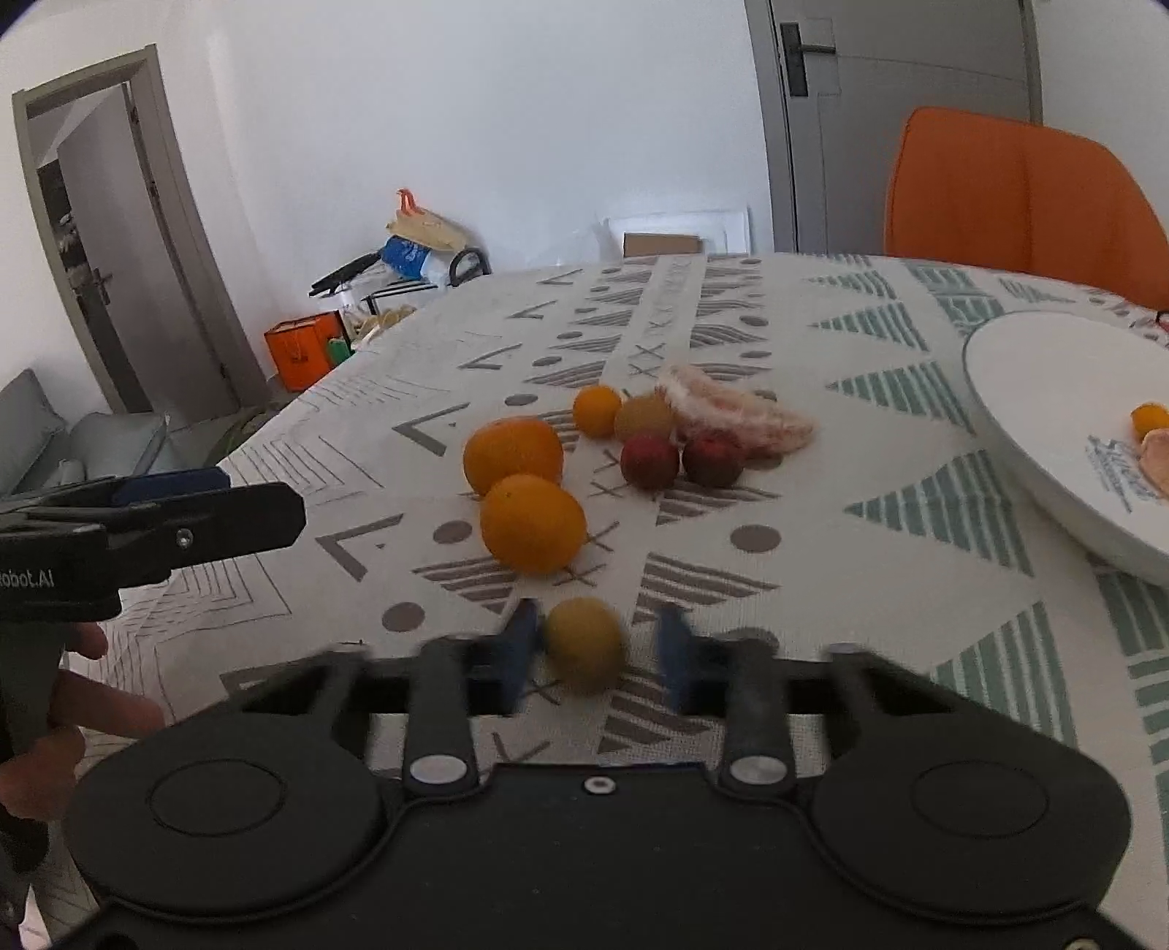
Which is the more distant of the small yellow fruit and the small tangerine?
the small tangerine

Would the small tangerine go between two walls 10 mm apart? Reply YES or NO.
NO

